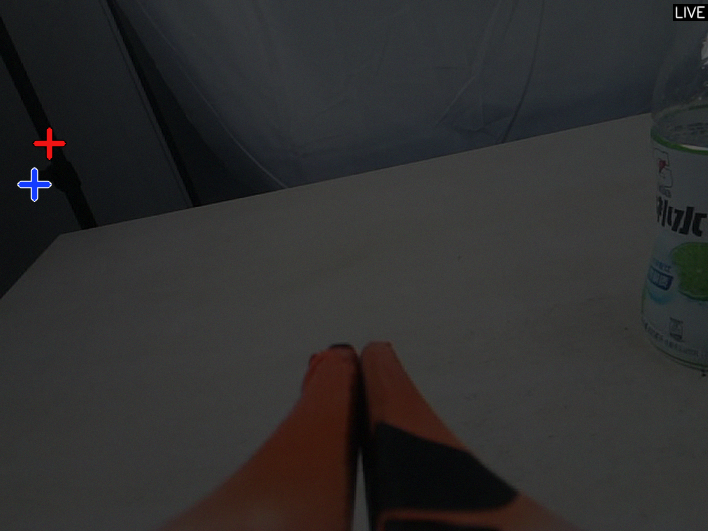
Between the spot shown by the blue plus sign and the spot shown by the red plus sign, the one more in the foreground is the spot shown by the red plus sign.
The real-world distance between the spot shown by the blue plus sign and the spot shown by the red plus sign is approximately 29 cm.
